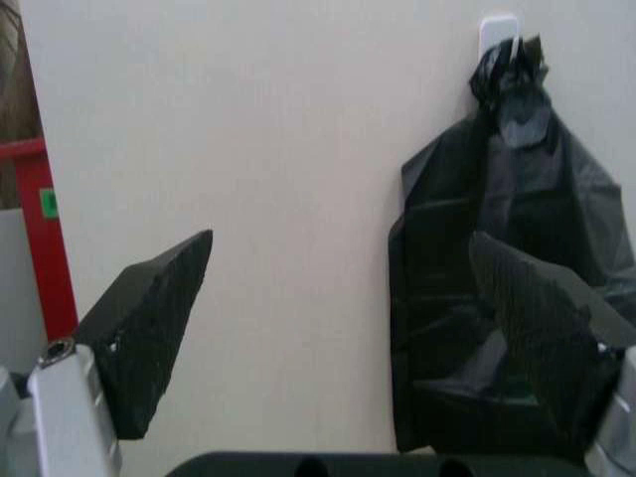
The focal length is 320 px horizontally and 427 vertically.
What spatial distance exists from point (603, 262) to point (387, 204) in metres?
0.255

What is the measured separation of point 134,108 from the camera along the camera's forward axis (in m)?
0.412

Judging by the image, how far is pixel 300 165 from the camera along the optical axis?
0.435 m

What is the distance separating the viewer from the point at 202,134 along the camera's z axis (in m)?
0.422

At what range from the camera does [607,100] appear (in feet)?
1.455

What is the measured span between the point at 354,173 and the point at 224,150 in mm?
175

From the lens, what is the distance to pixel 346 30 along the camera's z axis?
41.2 centimetres

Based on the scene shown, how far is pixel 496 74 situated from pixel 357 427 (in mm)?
419

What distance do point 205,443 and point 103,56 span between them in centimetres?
42.8

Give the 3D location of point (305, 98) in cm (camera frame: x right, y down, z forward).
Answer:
(-1.3, -14.0, 42.3)

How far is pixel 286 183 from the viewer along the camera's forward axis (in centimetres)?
43.8

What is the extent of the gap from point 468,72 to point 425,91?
61mm

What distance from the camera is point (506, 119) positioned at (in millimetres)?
395

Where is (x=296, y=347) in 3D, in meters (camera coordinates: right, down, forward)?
(-0.028, 0.117, 0.476)

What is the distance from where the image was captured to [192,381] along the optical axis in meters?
0.476

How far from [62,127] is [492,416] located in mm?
635

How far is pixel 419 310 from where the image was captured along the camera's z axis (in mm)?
452

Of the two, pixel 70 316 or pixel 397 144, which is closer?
pixel 397 144

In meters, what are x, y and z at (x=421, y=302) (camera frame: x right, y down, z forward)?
(0.148, 0.064, 0.450)

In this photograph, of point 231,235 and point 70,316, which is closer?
point 231,235

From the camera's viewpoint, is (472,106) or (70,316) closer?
(472,106)
